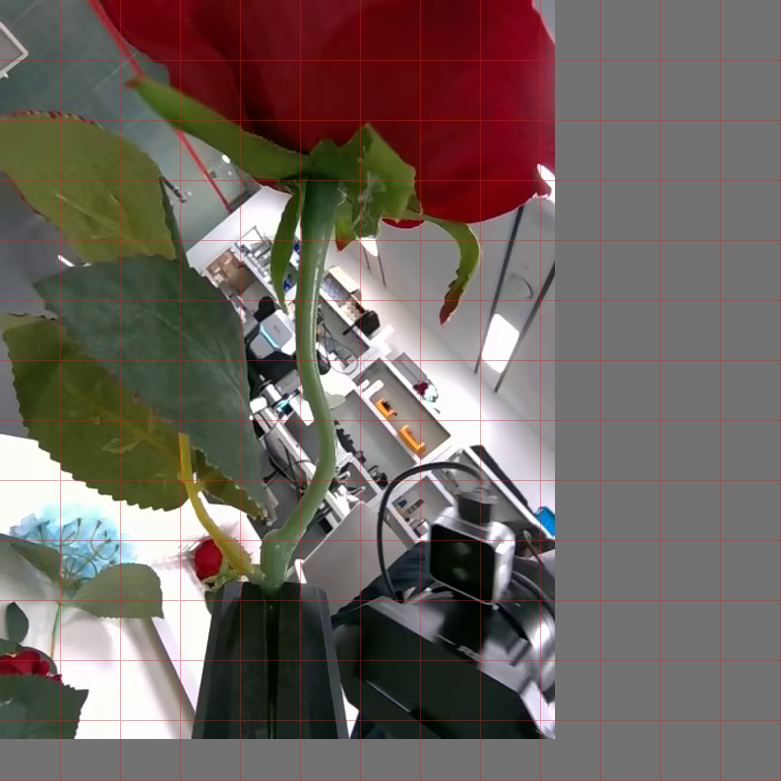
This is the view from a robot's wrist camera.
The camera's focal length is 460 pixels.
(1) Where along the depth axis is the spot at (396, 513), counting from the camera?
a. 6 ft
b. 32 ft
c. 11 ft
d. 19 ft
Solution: d
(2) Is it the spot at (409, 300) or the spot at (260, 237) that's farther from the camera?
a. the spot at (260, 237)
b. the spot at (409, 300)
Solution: a
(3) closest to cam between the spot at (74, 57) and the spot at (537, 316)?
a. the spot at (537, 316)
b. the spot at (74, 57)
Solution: a
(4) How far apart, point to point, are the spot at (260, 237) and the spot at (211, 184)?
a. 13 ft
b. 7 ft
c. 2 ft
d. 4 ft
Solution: d
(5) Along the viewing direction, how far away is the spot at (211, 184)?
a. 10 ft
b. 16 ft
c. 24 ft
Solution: c
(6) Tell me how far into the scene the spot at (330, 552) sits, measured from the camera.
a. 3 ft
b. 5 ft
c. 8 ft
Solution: b
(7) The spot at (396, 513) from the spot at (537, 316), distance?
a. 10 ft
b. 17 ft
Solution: a
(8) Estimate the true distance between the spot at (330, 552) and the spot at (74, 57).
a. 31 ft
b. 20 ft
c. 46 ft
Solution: b
